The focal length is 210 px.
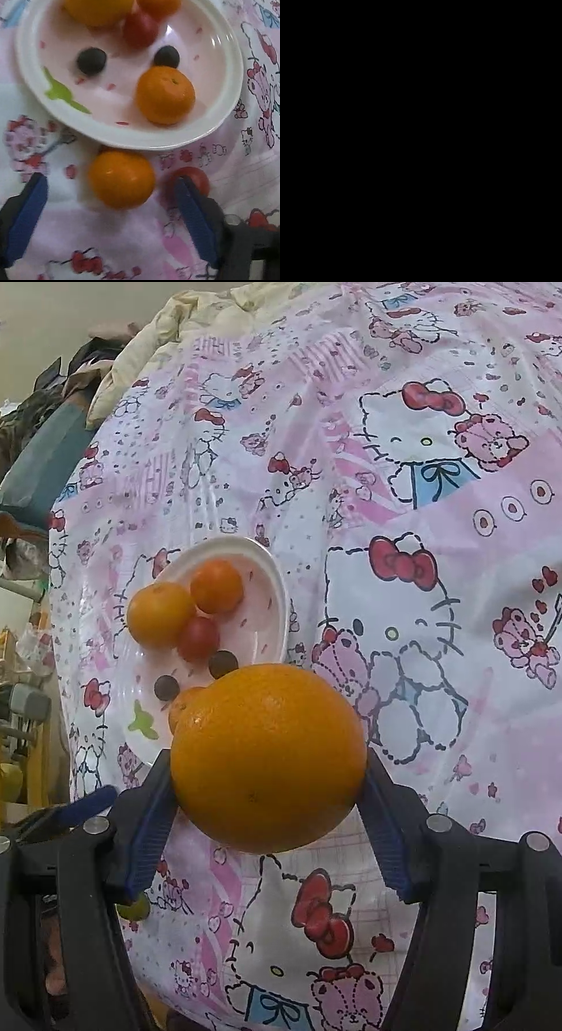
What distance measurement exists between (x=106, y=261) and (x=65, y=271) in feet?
0.100

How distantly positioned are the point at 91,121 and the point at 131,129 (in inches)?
1.13

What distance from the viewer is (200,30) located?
194 mm

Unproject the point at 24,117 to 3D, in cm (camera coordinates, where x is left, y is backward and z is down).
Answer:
(7.9, -13.1, -1.5)

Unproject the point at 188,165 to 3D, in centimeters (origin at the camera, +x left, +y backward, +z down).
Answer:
(-4.0, -17.1, 2.1)

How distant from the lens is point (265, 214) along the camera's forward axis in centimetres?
17.2

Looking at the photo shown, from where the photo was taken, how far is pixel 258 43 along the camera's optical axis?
7.94 inches

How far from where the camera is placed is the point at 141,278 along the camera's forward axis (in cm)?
13.9

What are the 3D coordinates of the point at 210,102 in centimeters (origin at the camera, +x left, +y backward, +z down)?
(-5.9, -17.0, -3.0)

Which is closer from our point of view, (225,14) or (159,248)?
(159,248)

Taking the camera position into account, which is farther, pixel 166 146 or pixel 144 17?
pixel 144 17

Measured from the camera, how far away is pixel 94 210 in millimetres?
141

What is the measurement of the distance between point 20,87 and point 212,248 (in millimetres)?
151

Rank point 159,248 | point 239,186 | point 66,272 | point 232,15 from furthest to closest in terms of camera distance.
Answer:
point 232,15 → point 239,186 → point 159,248 → point 66,272

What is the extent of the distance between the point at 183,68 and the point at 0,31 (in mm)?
168

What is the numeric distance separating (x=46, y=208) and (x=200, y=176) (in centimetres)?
11.2

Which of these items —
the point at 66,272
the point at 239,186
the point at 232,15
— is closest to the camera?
the point at 66,272

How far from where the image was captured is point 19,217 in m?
0.070

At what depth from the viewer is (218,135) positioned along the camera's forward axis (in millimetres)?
182

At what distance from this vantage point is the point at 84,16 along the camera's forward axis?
14.5cm

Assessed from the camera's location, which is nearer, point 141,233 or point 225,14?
point 141,233

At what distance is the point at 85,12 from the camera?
0.142 meters

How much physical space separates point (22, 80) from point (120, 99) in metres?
0.078
